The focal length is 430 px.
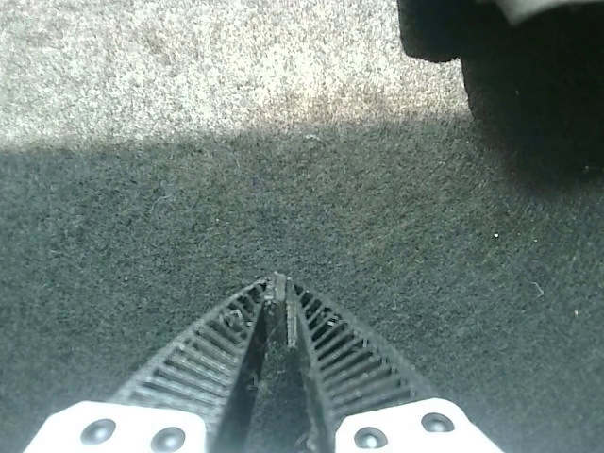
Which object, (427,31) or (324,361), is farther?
(427,31)

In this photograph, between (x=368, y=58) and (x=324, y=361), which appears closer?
(x=324, y=361)

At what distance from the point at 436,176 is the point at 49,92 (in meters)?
0.144

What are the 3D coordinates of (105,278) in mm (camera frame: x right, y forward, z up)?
(-67, 151, -20)

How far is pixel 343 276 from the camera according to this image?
0.145 metres

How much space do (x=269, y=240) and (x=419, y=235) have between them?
0.167ft

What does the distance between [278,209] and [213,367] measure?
0.222 feet

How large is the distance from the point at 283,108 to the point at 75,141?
7.7 centimetres

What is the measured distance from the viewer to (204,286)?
0.485ft

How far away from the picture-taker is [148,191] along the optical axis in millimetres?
153

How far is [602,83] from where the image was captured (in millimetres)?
145

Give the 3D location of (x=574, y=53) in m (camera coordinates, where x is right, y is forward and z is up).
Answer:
(0.095, 0.147, 0.057)

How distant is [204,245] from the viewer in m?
0.149

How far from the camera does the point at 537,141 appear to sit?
0.475 feet

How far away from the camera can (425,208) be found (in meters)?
0.145

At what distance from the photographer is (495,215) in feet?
0.470

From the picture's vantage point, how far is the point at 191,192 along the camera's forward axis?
0.498ft

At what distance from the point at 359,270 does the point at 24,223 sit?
12.1 centimetres

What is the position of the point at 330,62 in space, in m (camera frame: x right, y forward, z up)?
(0.012, 0.153, 0.056)
